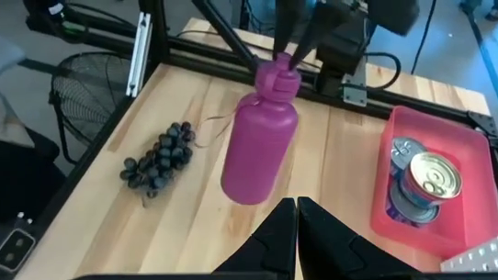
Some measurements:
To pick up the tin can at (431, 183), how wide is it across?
9 cm
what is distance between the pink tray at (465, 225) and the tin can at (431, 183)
13 cm
